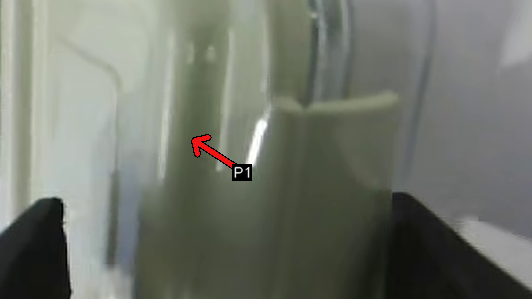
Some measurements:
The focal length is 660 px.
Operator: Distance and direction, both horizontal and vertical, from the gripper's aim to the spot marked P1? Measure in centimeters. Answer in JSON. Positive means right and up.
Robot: {"right_cm": -0.4, "up_cm": 2.4}
